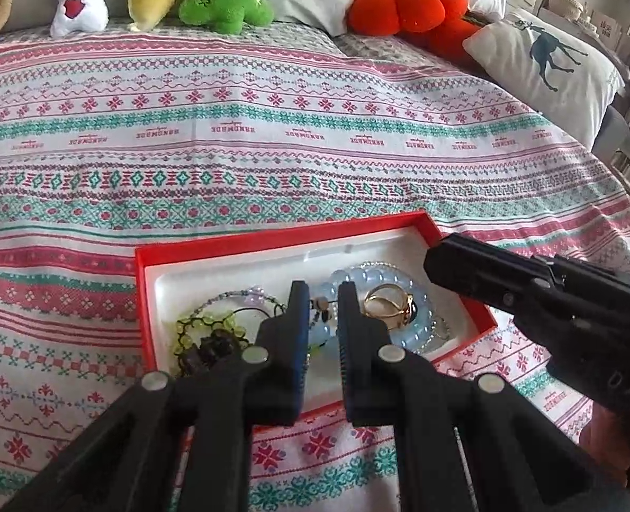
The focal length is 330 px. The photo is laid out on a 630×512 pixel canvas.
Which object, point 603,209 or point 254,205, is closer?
point 254,205

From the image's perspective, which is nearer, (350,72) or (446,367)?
(446,367)

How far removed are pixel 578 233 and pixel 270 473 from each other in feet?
1.474

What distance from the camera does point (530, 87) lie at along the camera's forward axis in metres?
0.531

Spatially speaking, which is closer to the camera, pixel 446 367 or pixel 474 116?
pixel 446 367

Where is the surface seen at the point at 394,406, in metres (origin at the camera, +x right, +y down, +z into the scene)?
(0.019, 0.037, 0.071)

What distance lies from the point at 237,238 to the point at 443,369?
6.32 inches

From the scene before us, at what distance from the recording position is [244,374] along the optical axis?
0.251 feet

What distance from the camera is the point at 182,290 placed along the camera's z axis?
0.495 ft

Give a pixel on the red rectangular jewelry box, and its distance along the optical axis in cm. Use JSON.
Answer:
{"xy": [279, 240], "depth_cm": 17.4}

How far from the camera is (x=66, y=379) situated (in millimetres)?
129

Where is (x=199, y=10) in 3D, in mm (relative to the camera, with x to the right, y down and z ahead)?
(-190, -381, 386)

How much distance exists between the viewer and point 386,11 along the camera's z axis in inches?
21.89

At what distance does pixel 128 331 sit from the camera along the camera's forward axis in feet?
0.549

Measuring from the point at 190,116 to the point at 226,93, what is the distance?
46 millimetres

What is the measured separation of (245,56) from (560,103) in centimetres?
65.5

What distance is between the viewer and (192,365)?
4.85 inches

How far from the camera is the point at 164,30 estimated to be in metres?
0.385
